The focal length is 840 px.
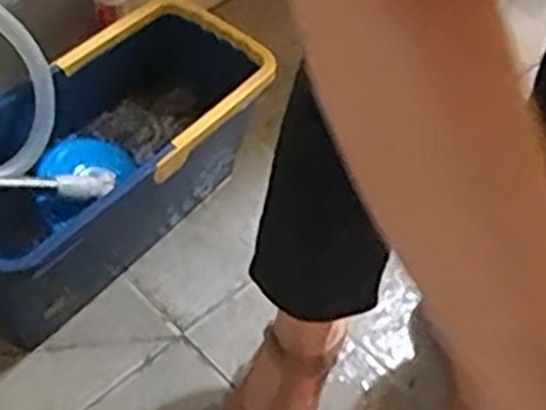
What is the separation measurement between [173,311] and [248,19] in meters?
0.563

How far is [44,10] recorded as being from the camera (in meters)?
1.104

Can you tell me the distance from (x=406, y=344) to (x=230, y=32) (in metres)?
0.446

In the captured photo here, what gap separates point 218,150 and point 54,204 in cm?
25.8

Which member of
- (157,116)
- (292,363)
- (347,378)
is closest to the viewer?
(292,363)

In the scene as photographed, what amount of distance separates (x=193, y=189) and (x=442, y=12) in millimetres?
848

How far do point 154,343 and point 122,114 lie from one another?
0.303 m

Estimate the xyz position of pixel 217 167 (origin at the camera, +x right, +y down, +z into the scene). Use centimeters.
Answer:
(-7.6, -5.1, 113.6)

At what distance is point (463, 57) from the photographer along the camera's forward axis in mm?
290

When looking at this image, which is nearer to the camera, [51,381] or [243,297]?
[51,381]

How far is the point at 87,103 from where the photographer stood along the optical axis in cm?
106.6

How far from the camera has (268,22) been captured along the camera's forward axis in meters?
1.372

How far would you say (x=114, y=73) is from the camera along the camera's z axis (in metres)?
1.075

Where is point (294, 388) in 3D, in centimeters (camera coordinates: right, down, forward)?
(2.3, 19.5, 89.7)

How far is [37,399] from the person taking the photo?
0.930m

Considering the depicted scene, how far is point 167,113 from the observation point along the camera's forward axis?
1120mm

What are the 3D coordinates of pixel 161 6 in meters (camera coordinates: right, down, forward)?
(-0.141, -0.251, 1.052)

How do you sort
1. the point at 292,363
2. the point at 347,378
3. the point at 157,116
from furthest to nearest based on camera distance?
the point at 157,116
the point at 347,378
the point at 292,363

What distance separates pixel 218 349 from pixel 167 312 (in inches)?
3.12

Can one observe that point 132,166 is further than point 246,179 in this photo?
No

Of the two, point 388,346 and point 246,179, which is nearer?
point 388,346

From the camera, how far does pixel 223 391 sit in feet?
3.148

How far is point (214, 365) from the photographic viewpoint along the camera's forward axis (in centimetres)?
98.4
